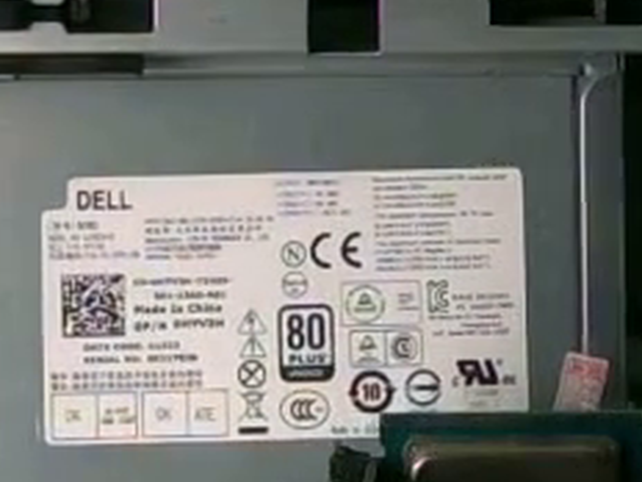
[request] Can u tell how long the white label at pixel (300, 303) is
(in centimetres)
[reply] 7.6 cm
[request] Not the length, the width: how wide is the white label at pixel (300, 303) (centimetres)?
[reply] 4.2 cm
[request] Camera-to-white label at pixel (300, 303) range (centimetres)?
[reply] 17.5 cm
